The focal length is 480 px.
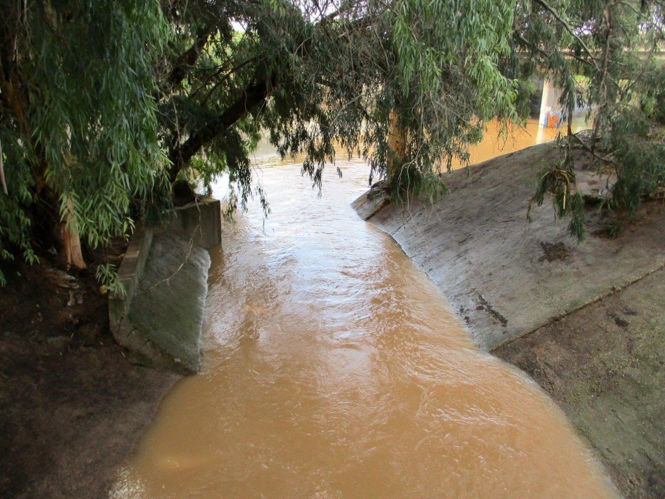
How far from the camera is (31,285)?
542 cm

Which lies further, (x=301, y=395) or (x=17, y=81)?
(x=301, y=395)

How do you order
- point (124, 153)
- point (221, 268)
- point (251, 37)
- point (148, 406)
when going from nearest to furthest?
point (124, 153) < point (148, 406) < point (251, 37) < point (221, 268)

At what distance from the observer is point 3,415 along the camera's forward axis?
13.9 feet

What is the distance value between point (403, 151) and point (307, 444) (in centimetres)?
397

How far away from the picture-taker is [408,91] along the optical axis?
521 centimetres

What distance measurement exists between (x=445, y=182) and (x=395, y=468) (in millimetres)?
8933

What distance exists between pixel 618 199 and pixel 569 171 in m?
1.37

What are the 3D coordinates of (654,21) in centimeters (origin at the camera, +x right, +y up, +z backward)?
(426, 301, -638)

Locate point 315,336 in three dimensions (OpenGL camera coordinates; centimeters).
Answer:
(-24, -122, -672)

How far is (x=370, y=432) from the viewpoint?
192 inches

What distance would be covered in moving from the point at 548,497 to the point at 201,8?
6.64m

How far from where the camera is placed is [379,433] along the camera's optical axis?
16.0 ft

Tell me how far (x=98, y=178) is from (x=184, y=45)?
3.88 metres

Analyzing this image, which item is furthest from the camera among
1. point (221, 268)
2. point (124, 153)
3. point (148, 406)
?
point (221, 268)

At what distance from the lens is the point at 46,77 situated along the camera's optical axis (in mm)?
3422

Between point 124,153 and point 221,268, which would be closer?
point 124,153

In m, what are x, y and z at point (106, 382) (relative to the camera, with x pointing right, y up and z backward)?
(-2.38, -1.40, -5.07)

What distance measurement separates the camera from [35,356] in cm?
488

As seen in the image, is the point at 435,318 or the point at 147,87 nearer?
the point at 147,87

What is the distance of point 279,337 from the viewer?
6699 millimetres

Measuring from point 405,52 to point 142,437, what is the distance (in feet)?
14.9

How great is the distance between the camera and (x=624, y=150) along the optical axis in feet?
20.9
